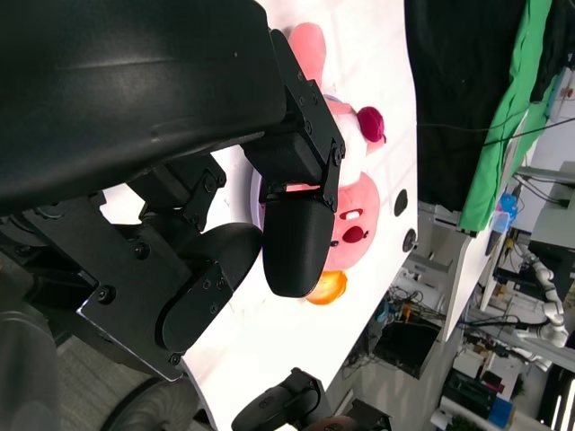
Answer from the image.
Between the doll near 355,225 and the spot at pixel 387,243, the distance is 40.6 centimetres.
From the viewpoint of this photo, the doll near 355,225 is 34.7 centimetres away.
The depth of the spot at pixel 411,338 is 248.2 centimetres.
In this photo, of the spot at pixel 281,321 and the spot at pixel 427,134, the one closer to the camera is the spot at pixel 281,321.
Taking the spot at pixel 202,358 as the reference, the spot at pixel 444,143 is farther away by 53.7 centimetres.
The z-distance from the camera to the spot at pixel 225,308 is 39.0 centimetres.
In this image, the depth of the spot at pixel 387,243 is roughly 72.7 centimetres.
